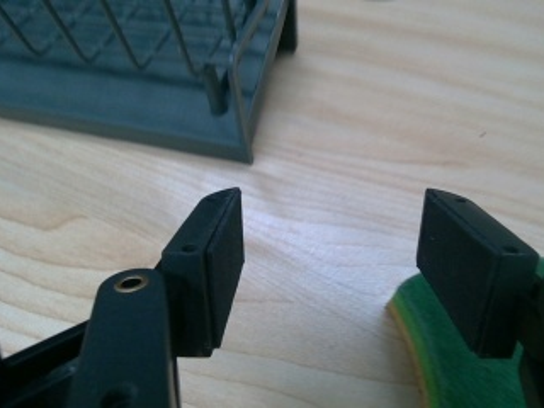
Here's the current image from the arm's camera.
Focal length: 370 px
Distance of the surface at (206, 366) relative to the surface at (488, 386)?
Answer:
approximately 9.7 centimeters
Distance of the surface at (439, 349) relative to the surface at (437, 140)?
Answer:
approximately 11.3 centimeters
Distance of the surface at (284, 26) relative to the surface at (531, 259)?
Answer:
approximately 19.3 centimeters
Give me the range from the camera to the surface at (284, 26).
Answer:
approximately 21.6 centimeters
Could you estimate how far the surface at (206, 366) is from the camera?
Answer:
approximately 14.2 centimeters
Depth of the surface at (439, 349) minus depth of the surface at (488, 386)?
Answer:
approximately 2.9 centimeters
